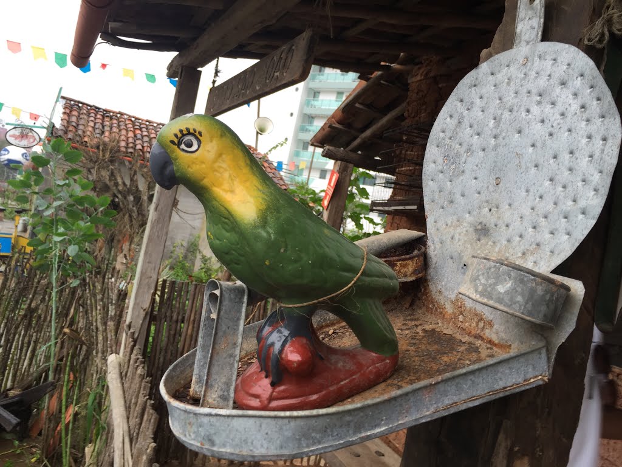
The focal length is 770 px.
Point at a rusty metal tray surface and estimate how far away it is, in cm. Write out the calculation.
Position in the image: (371, 401)
Edge pixels: (178, 439), (573, 323)
Apparent size = sqrt((573 - 178)^2 + (439 - 323)^2) = 412 px
True size ≈ 34.1 cm
Depth = focal length * true size / apparent size = 770 * 34.1 / 412 = 63.7 cm
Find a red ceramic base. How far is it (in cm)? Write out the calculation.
Position in the image: (312, 377)
Edge pixels: (235, 392), (398, 359)
Apparent size = sqrt((398 - 235)^2 + (392 - 359)^2) = 166 px
True size ≈ 14.1 cm
Depth = focal length * true size / apparent size = 770 * 14.1 / 166 = 65.4 cm
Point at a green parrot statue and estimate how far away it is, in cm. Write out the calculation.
Position in the image: (274, 241)
Edge pixels: (166, 126), (395, 363)
Apparent size = sqrt((395 - 166)^2 + (363 - 126)^2) = 330 px
True size ≈ 27.8 cm
Depth = focal length * true size / apparent size = 770 * 27.8 / 330 = 64.9 cm
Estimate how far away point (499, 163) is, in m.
0.733
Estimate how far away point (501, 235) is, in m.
0.719
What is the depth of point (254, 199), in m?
0.642
